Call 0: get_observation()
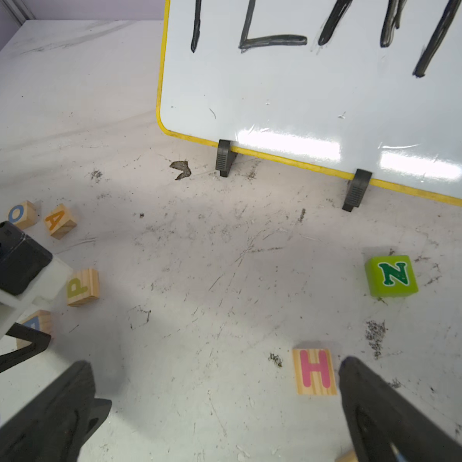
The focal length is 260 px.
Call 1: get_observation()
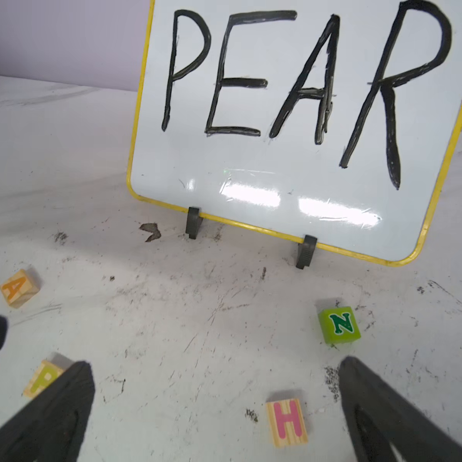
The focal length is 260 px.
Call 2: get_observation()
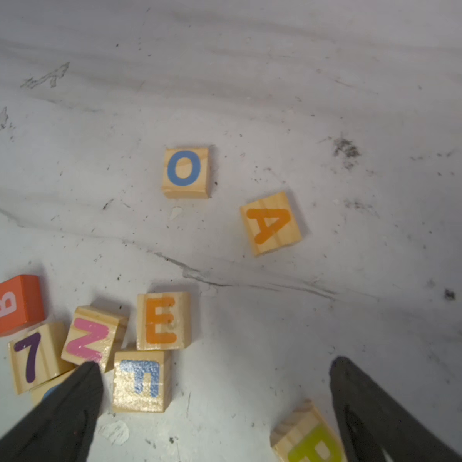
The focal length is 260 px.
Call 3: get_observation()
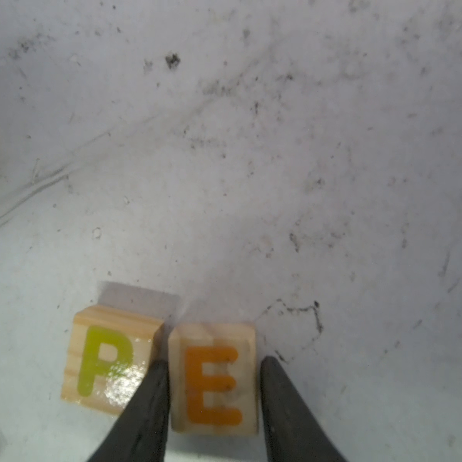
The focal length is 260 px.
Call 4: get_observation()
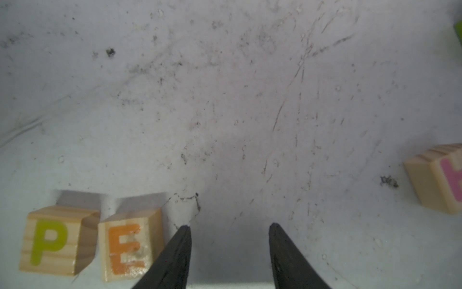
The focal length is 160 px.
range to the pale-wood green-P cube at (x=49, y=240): 3 inches
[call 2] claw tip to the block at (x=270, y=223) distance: 3 inches
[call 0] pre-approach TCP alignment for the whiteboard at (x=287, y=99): 3 inches to the right, 3 inches up
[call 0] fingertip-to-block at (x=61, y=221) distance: 12 inches
